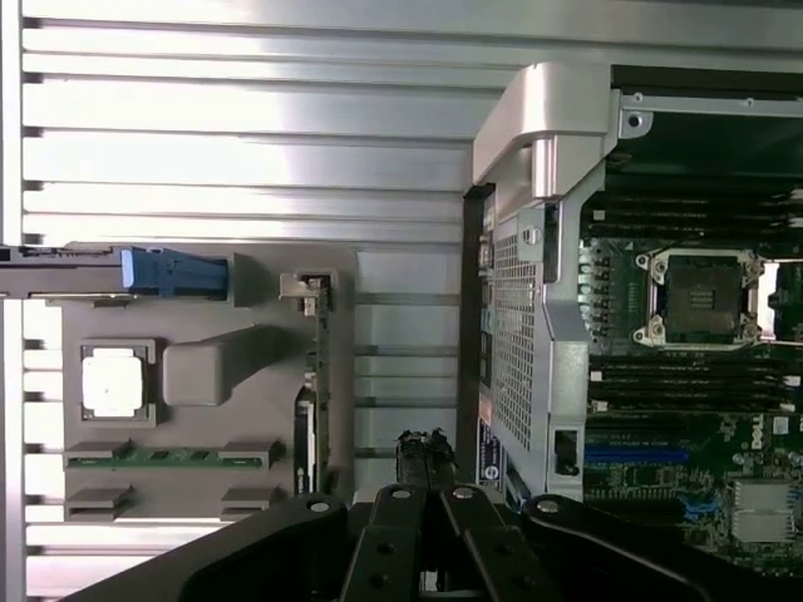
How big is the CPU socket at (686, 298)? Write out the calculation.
Physical span ≈ 8.2 cm
Endpoints: (647, 297), (757, 301)
Apparent span = √((757 - 647)² + (301 - 297)²) = 110 px
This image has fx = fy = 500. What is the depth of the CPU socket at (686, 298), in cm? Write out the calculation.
Depth = focal length · physical span / apparent span = 500 · 8.2 / 110 = 37.3 cm
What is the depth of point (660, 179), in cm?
35.9
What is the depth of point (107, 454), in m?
0.343
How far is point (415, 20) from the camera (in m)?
0.370
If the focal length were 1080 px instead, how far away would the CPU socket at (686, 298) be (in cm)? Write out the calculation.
Depth = focal length · physical span / apparent span = 1080 · 8.2 / 110 = 80.5 cm
